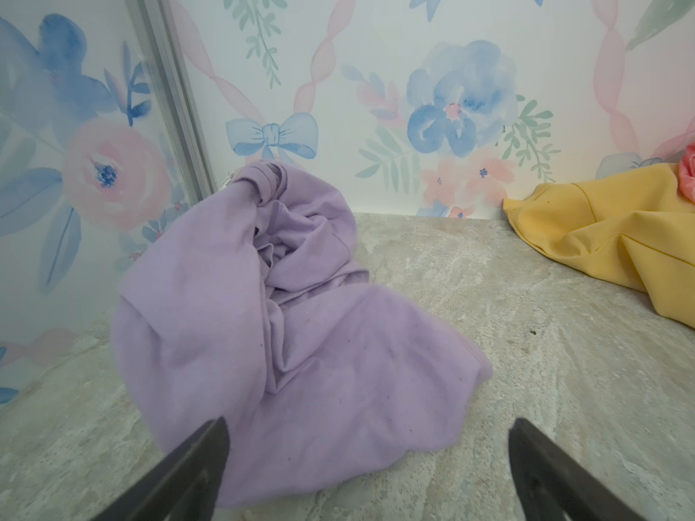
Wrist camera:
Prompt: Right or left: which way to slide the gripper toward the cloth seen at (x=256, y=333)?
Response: left

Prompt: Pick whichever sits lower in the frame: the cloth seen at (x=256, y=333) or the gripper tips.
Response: the gripper tips

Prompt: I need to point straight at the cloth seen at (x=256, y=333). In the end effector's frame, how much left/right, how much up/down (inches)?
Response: left: 2.6; down: 1.0

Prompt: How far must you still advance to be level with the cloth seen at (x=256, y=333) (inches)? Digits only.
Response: 3.2

